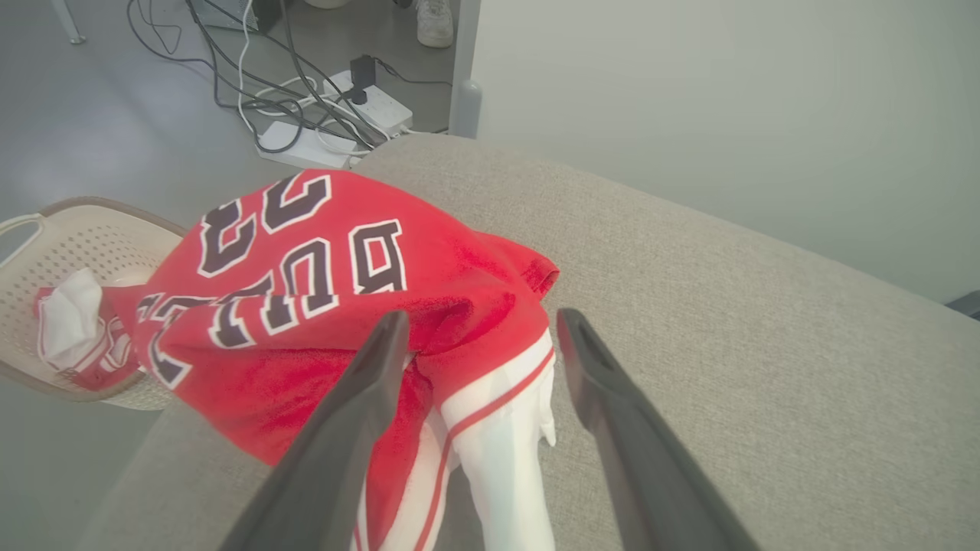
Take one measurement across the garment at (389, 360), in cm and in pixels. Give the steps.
True size ≈ 16.2 cm
Opposite edges: (138, 356), (553, 363)
Apparent size = sqrt((553 - 138)^2 + (363 - 356)^2) = 415 px
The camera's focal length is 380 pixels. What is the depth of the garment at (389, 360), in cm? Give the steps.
Distance = focal length * true size / apparent size = 380 * 16.2 / 415 = 14.8 cm
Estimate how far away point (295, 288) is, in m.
0.141
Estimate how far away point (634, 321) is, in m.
0.267
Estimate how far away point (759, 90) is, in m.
0.498
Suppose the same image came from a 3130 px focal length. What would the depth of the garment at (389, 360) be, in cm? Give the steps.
Distance = focal length * true size / apparent size = 3130 * 16.2 / 415 = 122.2 cm
